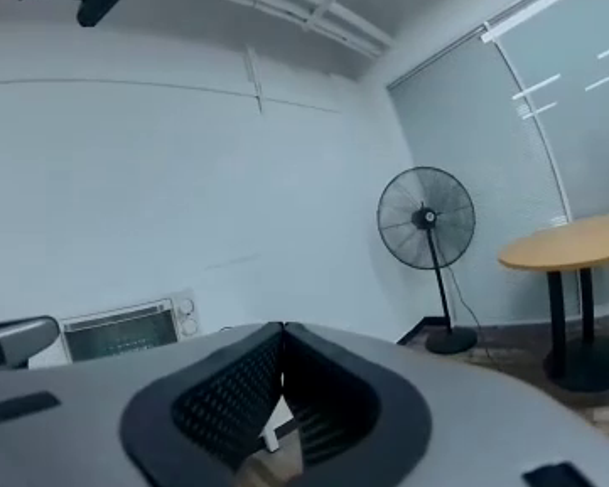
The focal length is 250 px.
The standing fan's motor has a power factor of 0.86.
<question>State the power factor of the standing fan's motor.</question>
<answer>The standing fan's motor has a power factor of 0.86.</answer>
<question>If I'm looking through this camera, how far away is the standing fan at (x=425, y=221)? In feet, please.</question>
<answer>The estimated depth of the standing fan at (x=425, y=221) from the camera is 5.8 ft.</answer>
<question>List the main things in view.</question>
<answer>Fan, wooden-topped table, toaster-oven-like appliance, glass panels, gripper</answer>
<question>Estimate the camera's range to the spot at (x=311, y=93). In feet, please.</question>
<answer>Looking through the camera, the spot at (x=311, y=93) is about 6.2 ft away.</answer>
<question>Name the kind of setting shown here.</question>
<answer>An indoor room, possibly an office</answer>
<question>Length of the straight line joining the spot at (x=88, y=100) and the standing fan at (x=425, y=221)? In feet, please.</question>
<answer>As the crow flies, the spot at (x=88, y=100) to the standing fan at (x=425, y=221) is 7.3 ft.</answer>
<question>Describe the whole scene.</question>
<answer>A gripper with dark, textured fingers is in the foreground of an indoor room with plain pale walls. An appliance with a glass front and knobs sits to the left, while a black pedestal fan stands near the corner. To the right are part of a table with a light wood top and tall frosted glass panels.</answer>
